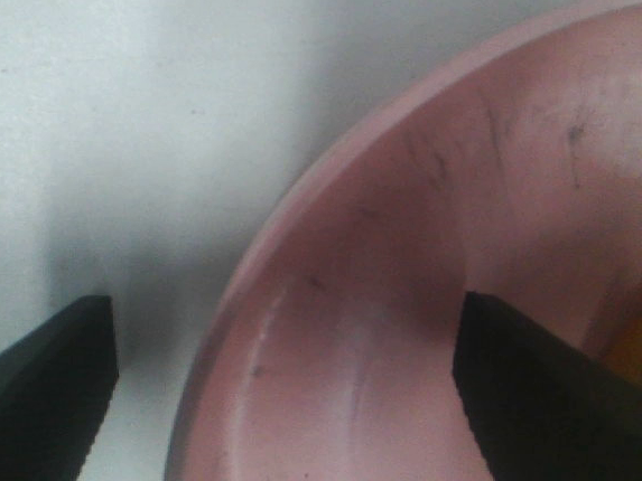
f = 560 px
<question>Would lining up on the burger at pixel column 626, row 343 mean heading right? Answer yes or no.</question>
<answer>yes</answer>
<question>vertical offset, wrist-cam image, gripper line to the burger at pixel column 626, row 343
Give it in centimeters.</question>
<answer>The burger at pixel column 626, row 343 is 0.6 cm down.</answer>
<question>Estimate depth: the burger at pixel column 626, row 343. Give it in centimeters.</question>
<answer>Roughly 12.8 cm.</answer>
